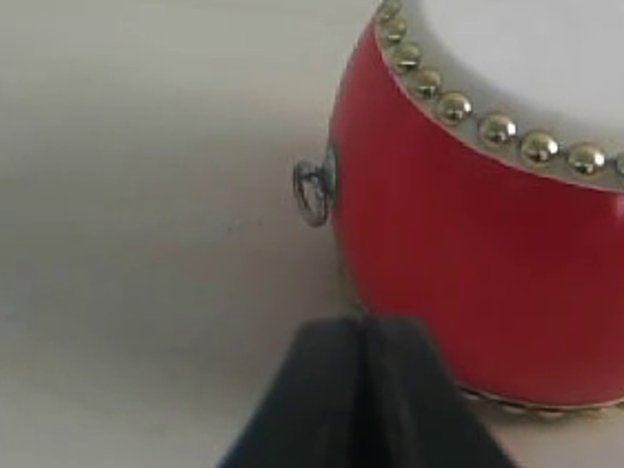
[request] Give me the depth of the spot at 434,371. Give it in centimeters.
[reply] 10.3 centimeters
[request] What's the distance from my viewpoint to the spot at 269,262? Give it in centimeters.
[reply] 36.9 centimeters
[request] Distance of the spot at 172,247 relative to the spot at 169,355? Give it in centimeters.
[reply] 4.6 centimeters
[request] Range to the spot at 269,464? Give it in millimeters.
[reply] 88 millimeters
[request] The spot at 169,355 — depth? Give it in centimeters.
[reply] 33.6 centimeters
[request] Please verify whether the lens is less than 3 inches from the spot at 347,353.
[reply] nope
